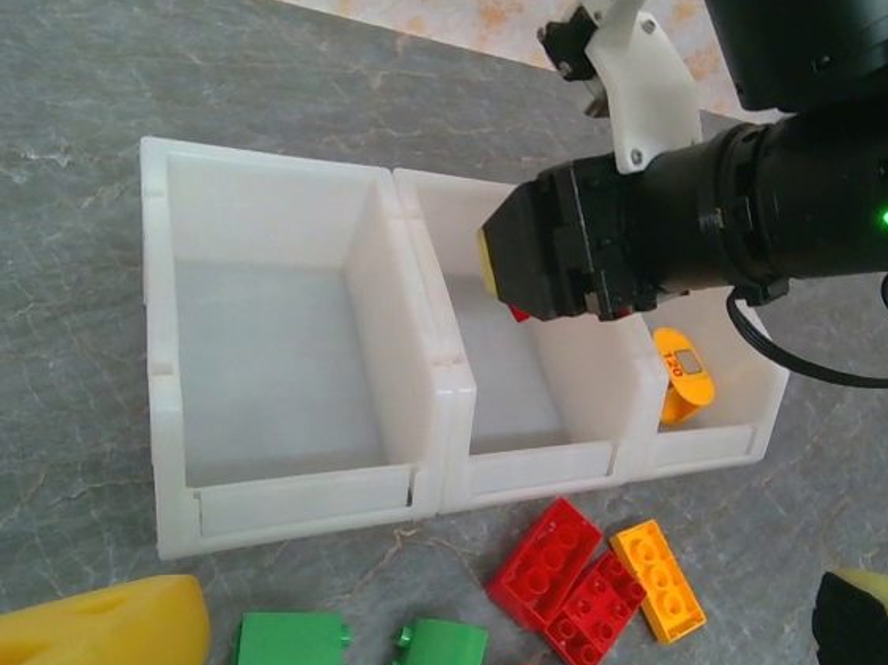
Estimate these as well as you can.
Packing a shelf left to right in the order shown in the photo, does the orange brick near (x=659, y=583) go in before or after the flat green brick near (x=288, y=659)? Answer: after
Ignoring the half of the frame that the orange brick near (x=659, y=583) is in, which half remains to look at, left or right? Answer: left
When rendering a z-buffer whose values increase with distance from the camera, which has the larger value, the flat green brick near (x=288, y=659) or the orange brick near (x=659, y=583)? Answer: the orange brick
